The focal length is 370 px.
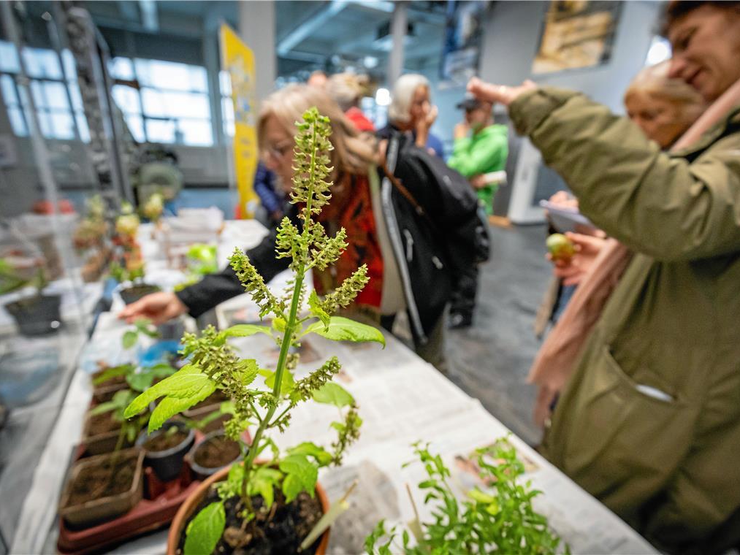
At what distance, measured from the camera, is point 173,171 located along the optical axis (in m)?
3.46

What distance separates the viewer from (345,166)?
0.96 m

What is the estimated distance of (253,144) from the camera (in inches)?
135

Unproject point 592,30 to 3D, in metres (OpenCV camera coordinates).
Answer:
(2.74, -3.06, 4.70)

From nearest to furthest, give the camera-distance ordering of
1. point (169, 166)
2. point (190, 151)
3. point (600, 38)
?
point (169, 166) → point (600, 38) → point (190, 151)

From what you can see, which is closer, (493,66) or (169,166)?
(169,166)

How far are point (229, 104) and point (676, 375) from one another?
347cm

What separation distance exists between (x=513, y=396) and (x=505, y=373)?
227 mm

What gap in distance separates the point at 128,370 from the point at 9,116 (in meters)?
1.08

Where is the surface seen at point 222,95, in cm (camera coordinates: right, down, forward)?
(-378, -464, 933)

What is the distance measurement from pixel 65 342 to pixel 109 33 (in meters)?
10.4

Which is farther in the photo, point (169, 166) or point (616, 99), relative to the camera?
point (616, 99)

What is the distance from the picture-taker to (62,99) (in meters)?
1.71

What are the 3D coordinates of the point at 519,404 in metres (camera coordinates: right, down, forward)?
(0.79, 0.68, 2.02)

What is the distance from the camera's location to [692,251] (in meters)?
0.66

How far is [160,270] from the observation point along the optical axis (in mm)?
1693

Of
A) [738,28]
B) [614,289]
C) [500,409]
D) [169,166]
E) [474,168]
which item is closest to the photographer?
[738,28]

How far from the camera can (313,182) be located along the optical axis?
283mm

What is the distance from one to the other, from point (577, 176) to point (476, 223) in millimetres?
491

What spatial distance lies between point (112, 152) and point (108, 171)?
1.87ft

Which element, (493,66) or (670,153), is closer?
(670,153)

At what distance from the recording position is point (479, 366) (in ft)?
7.74

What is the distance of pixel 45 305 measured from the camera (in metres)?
1.20
